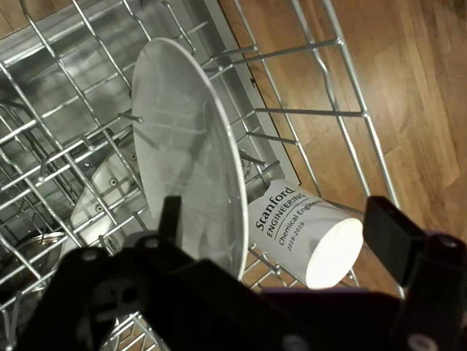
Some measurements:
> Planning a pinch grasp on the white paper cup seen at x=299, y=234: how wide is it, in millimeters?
77 millimeters.
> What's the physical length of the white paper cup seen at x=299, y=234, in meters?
0.11 meters.
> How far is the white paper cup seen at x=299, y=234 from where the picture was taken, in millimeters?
330 millimeters.
